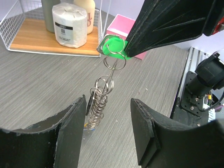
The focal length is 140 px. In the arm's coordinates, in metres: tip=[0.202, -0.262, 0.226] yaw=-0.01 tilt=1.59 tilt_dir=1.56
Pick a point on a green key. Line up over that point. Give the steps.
Green key: at (114, 46)
Where the gripper would land: (94, 153)
Error right in the picture ≈ -0.003 m
Error up in the picture ≈ 0.038 m
Picture right, in the arm's axes = (cos(yaw), sin(yaw)) = (cos(-0.01), sin(-0.01)) = (1.000, -0.010)
Picture up, in the arm's axes = (-sin(yaw), cos(yaw)) = (0.010, 1.000)
Move = error right × picture right + error up × picture up = -0.003 × (1.000, -0.010) + 0.038 × (0.010, 1.000) = (-0.003, 0.038) m
New position = tip + move = (0.202, -0.262) + (-0.003, 0.038) = (0.199, -0.224) m
Length of the move = √((-0.003)² + 0.038²) = 0.038 m
Lined up before the move (within 0.02 m)? 0.038 ≥ 0.02, so no
